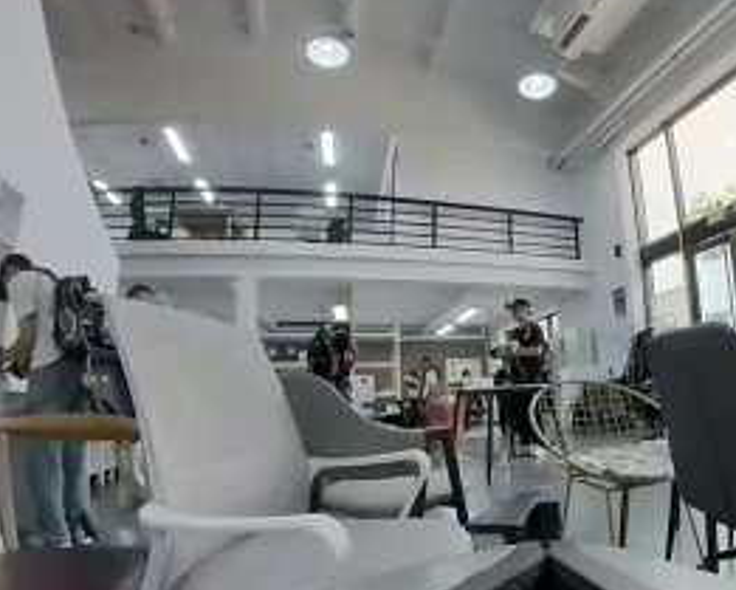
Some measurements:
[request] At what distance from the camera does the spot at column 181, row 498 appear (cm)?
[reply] 64.0 centimeters
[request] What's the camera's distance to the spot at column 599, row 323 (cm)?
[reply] 527.4 centimeters
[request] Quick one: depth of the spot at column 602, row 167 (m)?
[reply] 5.223 meters
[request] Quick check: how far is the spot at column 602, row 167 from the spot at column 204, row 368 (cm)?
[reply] 590.7 centimeters
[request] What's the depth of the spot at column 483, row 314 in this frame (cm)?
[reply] 616.3 centimeters
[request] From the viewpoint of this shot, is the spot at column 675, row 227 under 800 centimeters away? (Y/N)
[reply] Y
